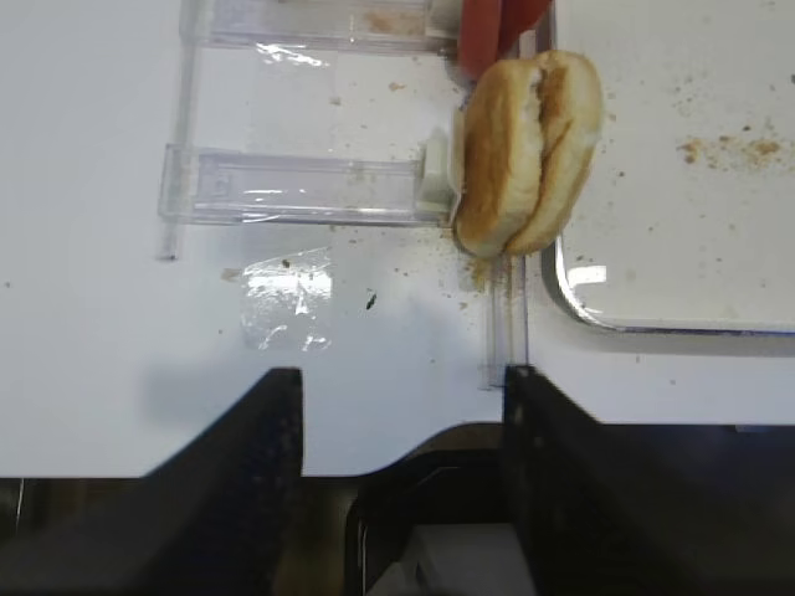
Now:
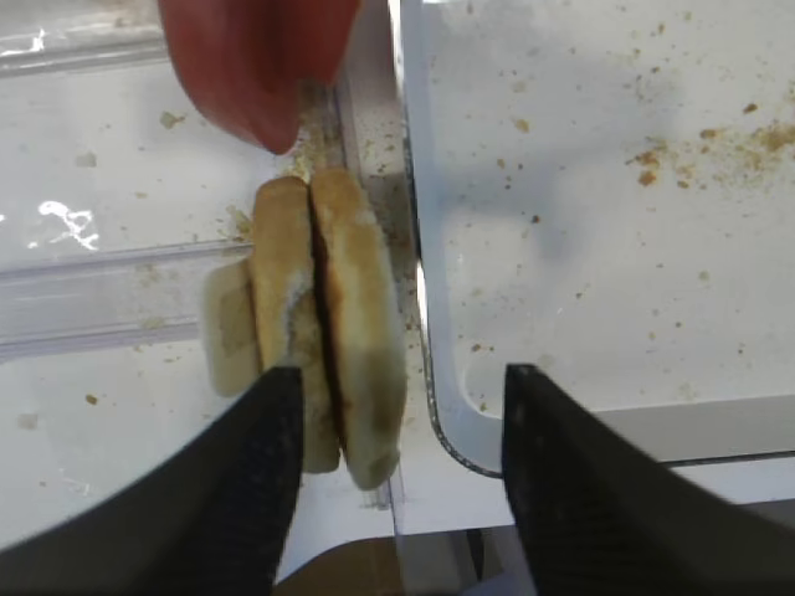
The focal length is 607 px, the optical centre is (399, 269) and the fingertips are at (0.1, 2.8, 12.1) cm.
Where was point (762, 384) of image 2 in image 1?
[782, 313]
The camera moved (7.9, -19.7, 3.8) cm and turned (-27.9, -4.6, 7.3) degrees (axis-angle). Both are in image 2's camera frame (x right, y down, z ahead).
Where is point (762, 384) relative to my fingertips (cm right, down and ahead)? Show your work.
In image 1: (782, 313)
Lens distortion: small
Corrected for the turn = (782, 313) rotated by (27.9, 4.6, -7.3) degrees = (887, -70)
Shift in y = -70 - 384 = -454 px
Pixels from centre = -70 - 269 = -339 px
Depth = (focal length × move down - pixels from centre × move ahead) / shift = (607 × (-19.7) - (-339) × 3.8) / (-454) = (-11957.9 - (-1288.2)) / (-454) = -10669.7 / (-454) = 23.5 cm
Right of the camera ≈ 13.8 cm
Down from the camera ≈ 4.4 cm
Offset = (right, down, depth) - fingertips = (13.8, 4.4, 23.5) - (0.1, 2.8, 12.1) = (13.7, 1.6, 11.4) cm
If I closed now, would that point be between the fingertips? no
